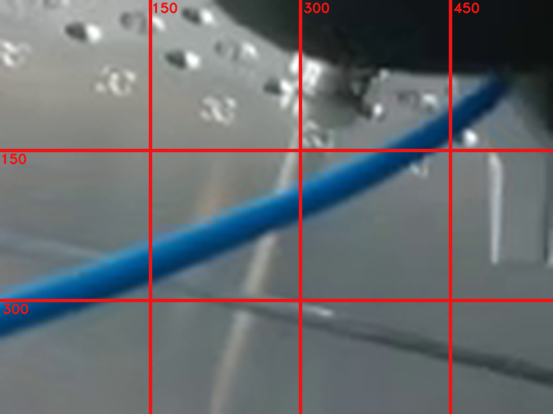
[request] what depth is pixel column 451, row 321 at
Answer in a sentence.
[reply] The distance between the lens and pixel column 451, row 321 is 223mm.
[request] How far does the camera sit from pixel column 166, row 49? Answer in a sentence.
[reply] The range from the camera to pixel column 166, row 49 is 271mm.
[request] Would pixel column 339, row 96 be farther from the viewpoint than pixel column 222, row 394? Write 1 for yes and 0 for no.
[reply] 1
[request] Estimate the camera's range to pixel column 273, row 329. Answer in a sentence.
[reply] From the look of it, pixel column 273, row 329 is 210mm from the camera.
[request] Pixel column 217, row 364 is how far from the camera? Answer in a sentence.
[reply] Pixel column 217, row 364 lies at roughly 201mm from the camera.
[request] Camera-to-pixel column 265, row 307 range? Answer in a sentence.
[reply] The photo places pixel column 265, row 307 at a depth of 214mm.
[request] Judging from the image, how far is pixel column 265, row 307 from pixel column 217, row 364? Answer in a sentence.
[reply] distance from pixel column 265, row 307 to pixel column 217, row 364 is roughly 17mm
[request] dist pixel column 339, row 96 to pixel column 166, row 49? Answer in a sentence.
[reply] The estimated distance from pixel column 166, row 49 to pixel column 339, row 96 is 36mm.
